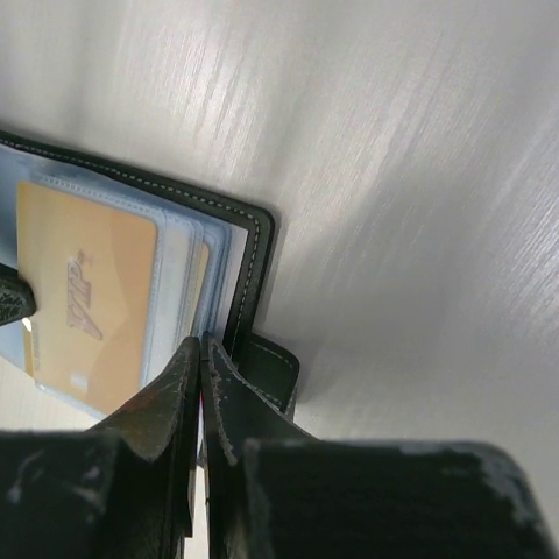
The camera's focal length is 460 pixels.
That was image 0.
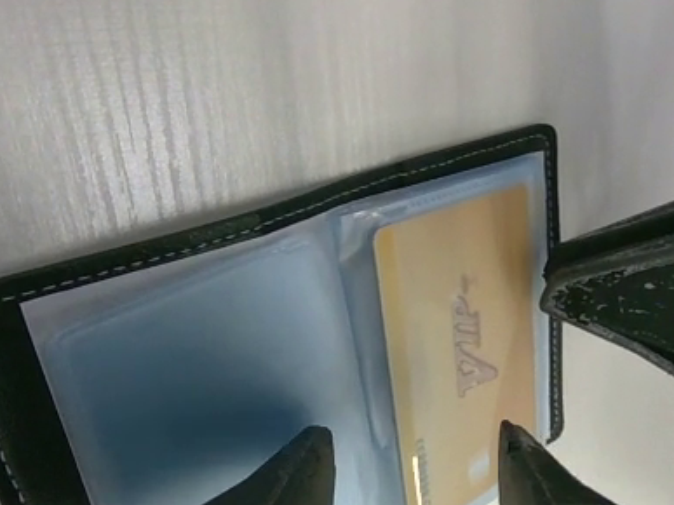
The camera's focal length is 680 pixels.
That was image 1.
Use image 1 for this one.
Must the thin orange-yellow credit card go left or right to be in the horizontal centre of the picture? left
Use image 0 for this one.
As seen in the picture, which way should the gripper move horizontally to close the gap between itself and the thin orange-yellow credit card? left
